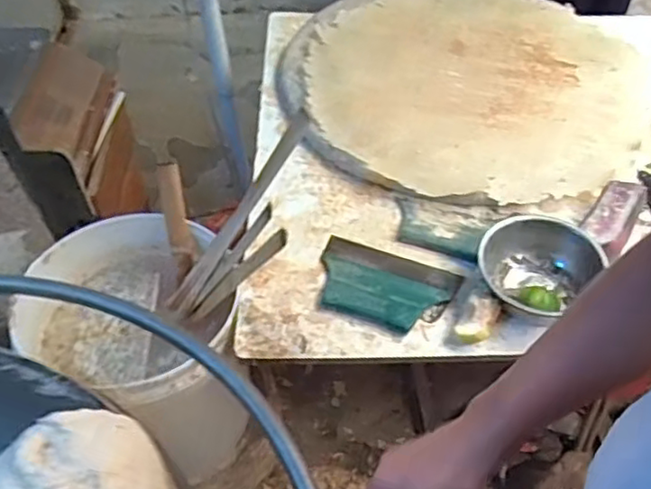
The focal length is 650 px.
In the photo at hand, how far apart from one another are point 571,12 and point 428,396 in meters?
0.878

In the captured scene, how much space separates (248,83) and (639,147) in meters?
1.529

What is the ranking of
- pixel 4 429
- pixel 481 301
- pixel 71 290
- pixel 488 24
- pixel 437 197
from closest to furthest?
pixel 4 429 → pixel 71 290 → pixel 481 301 → pixel 437 197 → pixel 488 24

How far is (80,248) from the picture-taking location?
96.9cm

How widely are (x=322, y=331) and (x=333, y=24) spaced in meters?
0.669

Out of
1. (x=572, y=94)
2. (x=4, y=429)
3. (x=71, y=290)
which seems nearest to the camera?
(x=4, y=429)

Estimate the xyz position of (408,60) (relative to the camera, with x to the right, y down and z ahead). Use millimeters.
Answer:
(154, -335, 1185)

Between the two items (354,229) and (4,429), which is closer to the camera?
(4,429)

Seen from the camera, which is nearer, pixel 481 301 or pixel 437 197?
pixel 481 301

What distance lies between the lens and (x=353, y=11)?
1271 mm

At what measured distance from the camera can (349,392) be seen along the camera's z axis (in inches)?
58.20

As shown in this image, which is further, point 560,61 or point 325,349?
point 560,61

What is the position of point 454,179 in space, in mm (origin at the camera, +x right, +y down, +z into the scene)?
(197, -97, 965)

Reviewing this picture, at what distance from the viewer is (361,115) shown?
3.524ft

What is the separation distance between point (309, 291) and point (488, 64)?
579mm

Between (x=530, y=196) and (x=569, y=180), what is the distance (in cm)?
7.2

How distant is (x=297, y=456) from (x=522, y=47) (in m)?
0.918

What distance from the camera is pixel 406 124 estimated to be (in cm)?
105.6

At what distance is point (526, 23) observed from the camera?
4.055ft

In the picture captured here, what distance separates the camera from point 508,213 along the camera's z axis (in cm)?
94.6

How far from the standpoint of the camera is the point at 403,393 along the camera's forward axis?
1491mm

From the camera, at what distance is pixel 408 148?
1011mm

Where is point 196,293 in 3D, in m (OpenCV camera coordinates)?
(-0.176, 0.069, 0.933)
